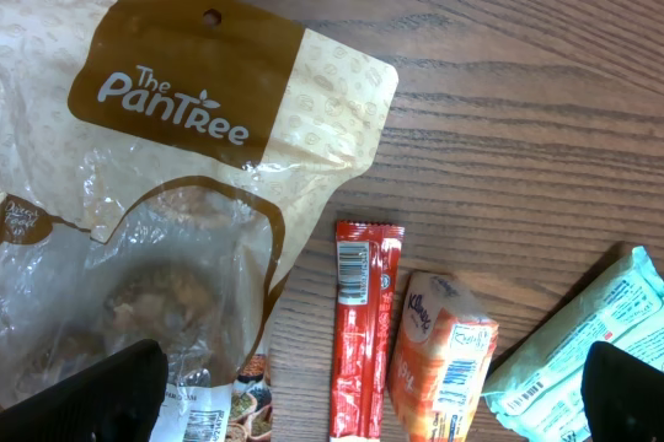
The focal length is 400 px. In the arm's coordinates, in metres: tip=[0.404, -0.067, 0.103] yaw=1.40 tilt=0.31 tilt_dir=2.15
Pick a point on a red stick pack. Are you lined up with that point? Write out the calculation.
Red stick pack: at (367, 241)
Spot straight below the gripper: (317, 237)
Error right in the image ≈ 0.023 m
Error up in the image ≈ 0.000 m
Image right, in the arm's axes = (cos(yaw), sin(yaw)) = (cos(1.40), sin(1.40)) = (0.170, 0.985)
Image up, in the arm's axes = (-sin(yaw), cos(yaw)) = (-0.985, 0.170)
Move = error right × image right + error up × image up = 0.023 × (0.170, 0.985) + 0.000 × (-0.985, 0.170) = (0.004, 0.023) m
Goal = tip + move = (0.404, -0.067) + (0.004, 0.023) = (0.408, -0.044) m
Distance to move = √(0.004² + 0.023²) = 0.023 m
Lined up (within 0.02 m)? 0.023 ≥ 0.02, so no
